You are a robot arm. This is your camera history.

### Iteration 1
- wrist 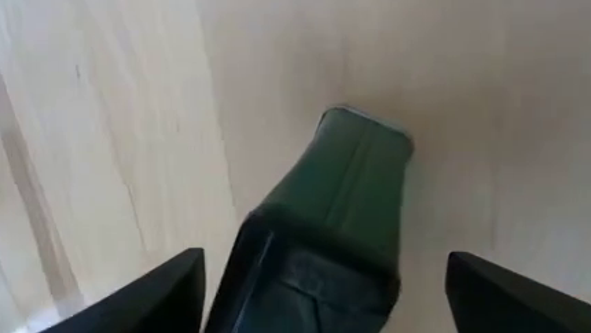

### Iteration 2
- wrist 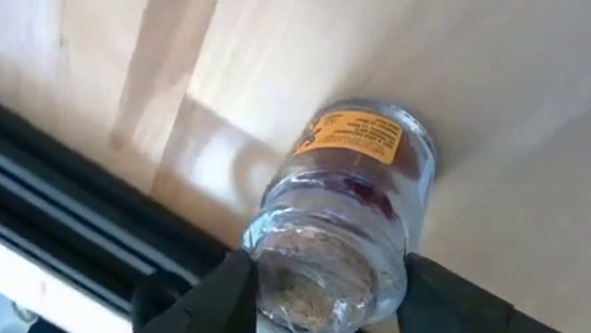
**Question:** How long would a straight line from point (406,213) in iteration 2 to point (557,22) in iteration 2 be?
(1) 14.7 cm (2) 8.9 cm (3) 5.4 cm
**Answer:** 3

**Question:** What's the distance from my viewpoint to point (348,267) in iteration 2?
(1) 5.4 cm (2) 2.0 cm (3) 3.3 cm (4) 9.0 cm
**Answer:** 4

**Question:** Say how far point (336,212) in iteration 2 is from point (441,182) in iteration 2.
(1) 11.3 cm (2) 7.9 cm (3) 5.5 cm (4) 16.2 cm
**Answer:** 3

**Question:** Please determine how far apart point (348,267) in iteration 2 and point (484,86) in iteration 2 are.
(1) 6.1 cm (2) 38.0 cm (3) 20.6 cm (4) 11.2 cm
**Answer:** 1

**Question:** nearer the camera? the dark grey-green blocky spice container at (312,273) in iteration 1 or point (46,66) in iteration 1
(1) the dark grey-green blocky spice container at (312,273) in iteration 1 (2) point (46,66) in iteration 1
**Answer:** 1

